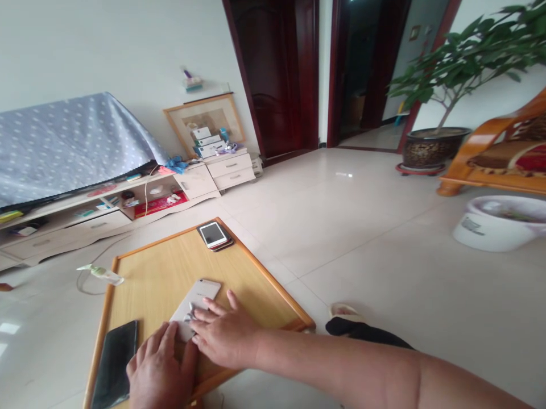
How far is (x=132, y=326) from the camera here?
36.2 centimetres

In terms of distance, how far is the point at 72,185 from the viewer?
1336mm

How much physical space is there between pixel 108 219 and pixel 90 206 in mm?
240

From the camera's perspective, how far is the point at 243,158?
179.0cm

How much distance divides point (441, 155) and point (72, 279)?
2.95 metres

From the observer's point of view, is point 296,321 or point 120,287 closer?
point 296,321

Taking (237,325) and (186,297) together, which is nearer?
(237,325)

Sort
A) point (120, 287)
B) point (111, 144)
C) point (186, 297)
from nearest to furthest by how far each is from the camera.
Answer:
point (186, 297) → point (120, 287) → point (111, 144)

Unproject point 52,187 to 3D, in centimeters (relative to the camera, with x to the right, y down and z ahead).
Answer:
(-196.1, -21.2, 130.0)

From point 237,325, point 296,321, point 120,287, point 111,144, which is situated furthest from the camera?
point 111,144

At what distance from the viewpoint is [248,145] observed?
212.1cm

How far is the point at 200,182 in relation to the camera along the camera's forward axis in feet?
5.50

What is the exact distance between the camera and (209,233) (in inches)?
22.29

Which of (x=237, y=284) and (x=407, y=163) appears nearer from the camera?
(x=237, y=284)

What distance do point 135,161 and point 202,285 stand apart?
1.62 metres

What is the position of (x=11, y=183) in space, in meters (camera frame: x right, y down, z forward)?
(-2.284, -0.254, 1.220)

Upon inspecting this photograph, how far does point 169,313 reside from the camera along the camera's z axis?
38.3cm

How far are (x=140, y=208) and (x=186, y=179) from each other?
710mm

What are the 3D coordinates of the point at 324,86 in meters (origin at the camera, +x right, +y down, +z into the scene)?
(0.563, -1.793, 2.311)

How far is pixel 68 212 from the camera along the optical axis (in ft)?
4.68

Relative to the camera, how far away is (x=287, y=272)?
94.2 centimetres

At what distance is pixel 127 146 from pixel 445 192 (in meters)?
2.40

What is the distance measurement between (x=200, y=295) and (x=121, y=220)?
1608mm
